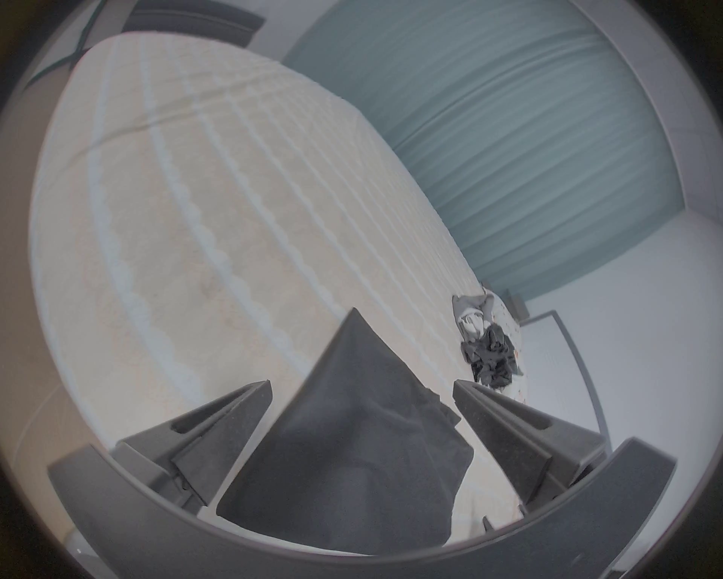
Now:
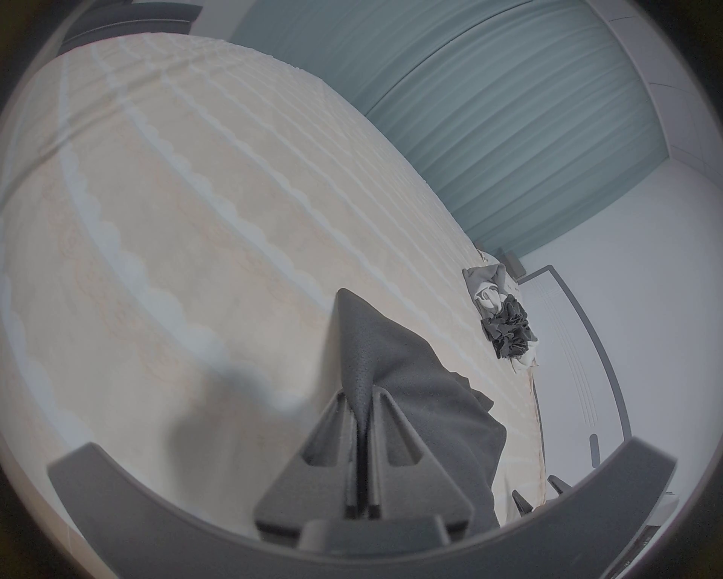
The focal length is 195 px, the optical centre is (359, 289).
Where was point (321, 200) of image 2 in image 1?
[322, 208]
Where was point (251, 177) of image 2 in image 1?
[276, 183]
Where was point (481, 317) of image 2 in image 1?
[463, 339]
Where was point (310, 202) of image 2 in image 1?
[313, 207]
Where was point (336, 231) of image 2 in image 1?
[328, 230]
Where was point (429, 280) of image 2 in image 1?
[405, 288]
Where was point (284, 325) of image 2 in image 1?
[272, 269]
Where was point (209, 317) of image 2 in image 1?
[230, 250]
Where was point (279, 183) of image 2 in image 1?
[294, 191]
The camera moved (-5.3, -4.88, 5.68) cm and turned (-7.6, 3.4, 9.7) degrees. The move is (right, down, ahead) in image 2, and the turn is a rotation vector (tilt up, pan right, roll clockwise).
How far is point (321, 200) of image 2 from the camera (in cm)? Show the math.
Same point in image 1: (322, 208)
Lens distortion: small
Corrected for the turn = (322, 208) rotated by (7.6, -3.4, -9.7) degrees = (290, 183)
Parallax in x = 290 − 321 = -31 px
Pixels from centre = 290 − 359 = -69 px
Depth = (focal length × move right − pixels from centre × move ahead) ÷ parallax = (195 × (-5.3) − (-69) × 5.68) ÷ (-31) = (-1033.5 − (-391.92)) ÷ (-31) = -641.58 ÷ (-31) = 20.7 cm
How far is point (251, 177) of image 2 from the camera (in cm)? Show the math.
Same point in image 1: (276, 183)
Lens distortion: too large to triangulate
Depth by eye ≈ 14.6 cm
